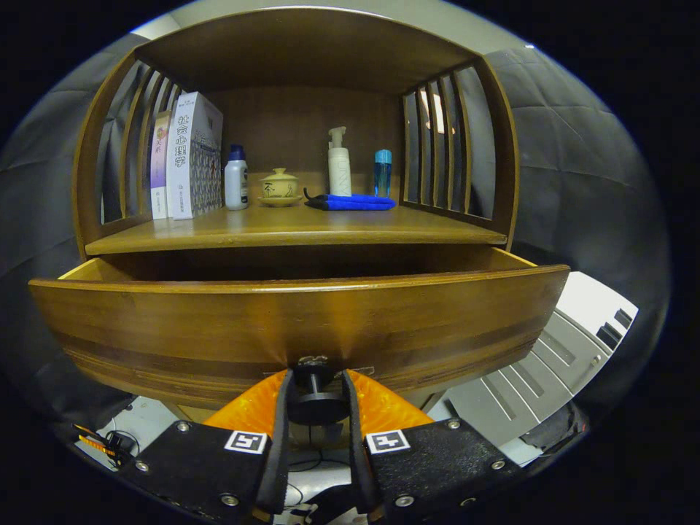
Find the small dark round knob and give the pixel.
313,401
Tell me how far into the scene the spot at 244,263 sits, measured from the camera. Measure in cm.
around 40.1 cm
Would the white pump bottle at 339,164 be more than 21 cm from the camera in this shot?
yep
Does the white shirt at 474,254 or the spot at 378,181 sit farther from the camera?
not in the image
